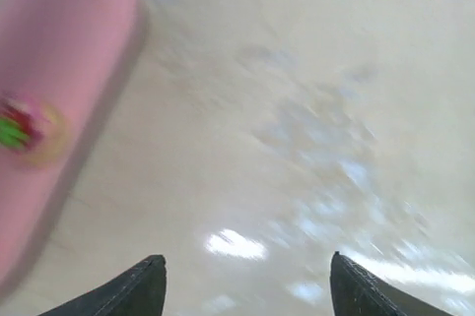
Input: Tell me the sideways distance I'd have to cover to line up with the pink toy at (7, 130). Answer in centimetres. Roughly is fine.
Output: left 19 cm
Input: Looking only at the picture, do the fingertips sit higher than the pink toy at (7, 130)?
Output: no
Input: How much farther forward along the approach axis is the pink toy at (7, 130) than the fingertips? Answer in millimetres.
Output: 161 mm
